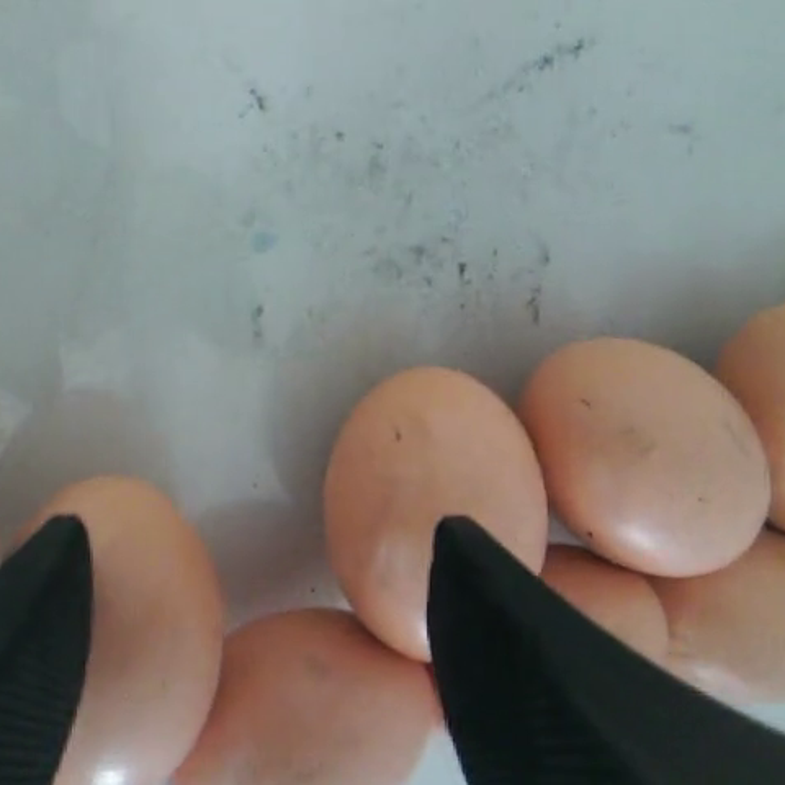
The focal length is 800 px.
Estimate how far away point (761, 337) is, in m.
0.182
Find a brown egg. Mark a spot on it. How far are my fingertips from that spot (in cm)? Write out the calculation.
Where the fingertips would meet: pixel (270, 573), depth ~ 12.0 cm
Brown egg: pixel (430, 448), depth ~ 14.9 cm
Forward = object depth - fingertip depth = 14.9 - 12.0 = 2.9 cm
Right of the fingertips ~ 3.0 cm
Down from the fingertips ~ -1.5 cm
Distance = sqrt(forward**2 + right**2 + down**2) = sqrt(2.9**2 + 3.0**2 + (-1.5)**2) = 4.4 cm
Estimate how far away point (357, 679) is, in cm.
15.7
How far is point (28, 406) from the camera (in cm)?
15.5
